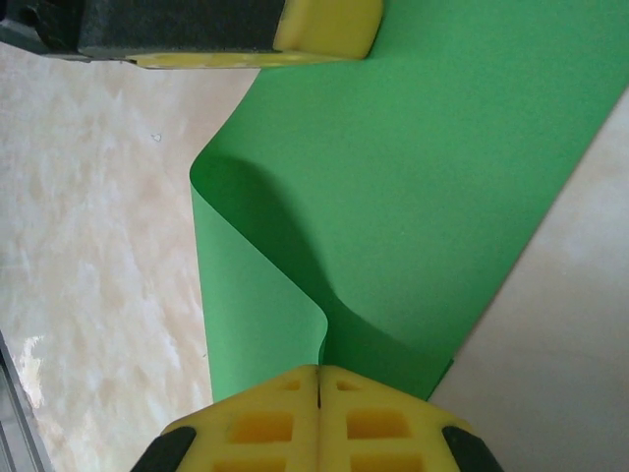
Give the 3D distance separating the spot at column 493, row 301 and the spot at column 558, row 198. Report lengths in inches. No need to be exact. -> Roughly 1 inch.
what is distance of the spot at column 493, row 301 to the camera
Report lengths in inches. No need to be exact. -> Roughly 3 inches.
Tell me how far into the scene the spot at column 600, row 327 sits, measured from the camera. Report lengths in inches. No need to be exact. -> Roughly 3 inches.
